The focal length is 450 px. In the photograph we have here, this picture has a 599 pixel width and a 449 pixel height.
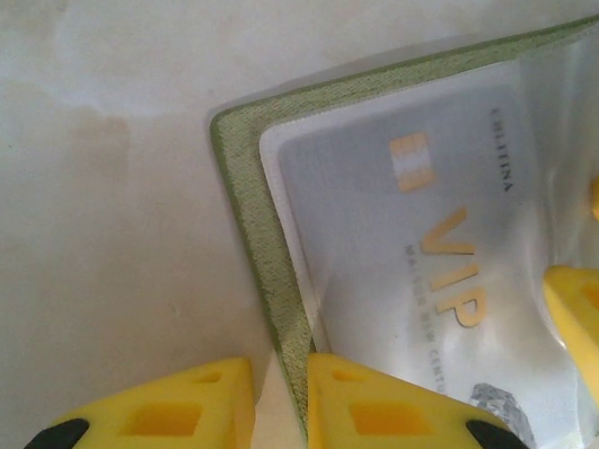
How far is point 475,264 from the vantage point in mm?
109

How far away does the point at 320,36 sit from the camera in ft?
0.302

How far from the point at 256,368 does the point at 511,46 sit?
0.095 meters

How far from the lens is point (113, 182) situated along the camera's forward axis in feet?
0.266

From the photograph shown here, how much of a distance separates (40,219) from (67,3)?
0.129 feet

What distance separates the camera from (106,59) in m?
0.079

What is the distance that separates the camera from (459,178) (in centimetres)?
10.5

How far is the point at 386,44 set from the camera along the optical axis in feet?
0.319

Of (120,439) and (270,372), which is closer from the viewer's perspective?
(120,439)

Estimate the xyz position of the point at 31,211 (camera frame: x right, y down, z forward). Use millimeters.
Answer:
(-49, -2, 77)

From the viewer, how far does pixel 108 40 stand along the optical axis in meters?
0.079

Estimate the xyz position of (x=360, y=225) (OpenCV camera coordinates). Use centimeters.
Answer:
(1.3, 0.0, 9.9)

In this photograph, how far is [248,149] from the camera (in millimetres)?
89

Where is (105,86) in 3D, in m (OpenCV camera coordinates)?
(-0.036, -0.026, 0.079)

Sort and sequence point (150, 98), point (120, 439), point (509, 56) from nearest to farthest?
point (120, 439)
point (150, 98)
point (509, 56)

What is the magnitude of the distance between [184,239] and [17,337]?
0.115 ft

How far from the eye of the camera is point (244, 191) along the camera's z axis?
9.0 centimetres

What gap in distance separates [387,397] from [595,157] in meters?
0.089

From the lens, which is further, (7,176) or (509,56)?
(509,56)

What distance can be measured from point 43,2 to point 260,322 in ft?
0.239

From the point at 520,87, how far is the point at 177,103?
0.268 ft

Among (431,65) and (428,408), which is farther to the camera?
(431,65)

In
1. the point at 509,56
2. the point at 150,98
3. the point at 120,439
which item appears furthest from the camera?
the point at 509,56
